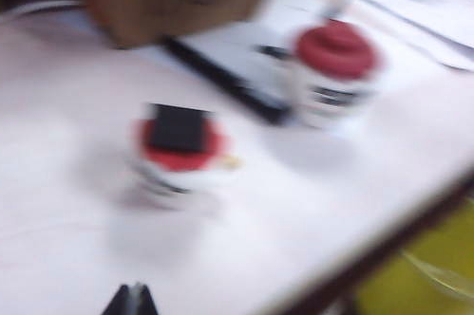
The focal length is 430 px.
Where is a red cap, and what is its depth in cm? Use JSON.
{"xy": [333, 49], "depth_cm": 28.8}
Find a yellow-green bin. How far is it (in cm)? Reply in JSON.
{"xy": [418, 299], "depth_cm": 85.0}
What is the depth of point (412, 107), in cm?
36.6
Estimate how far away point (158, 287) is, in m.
0.22
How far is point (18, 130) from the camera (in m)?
0.30
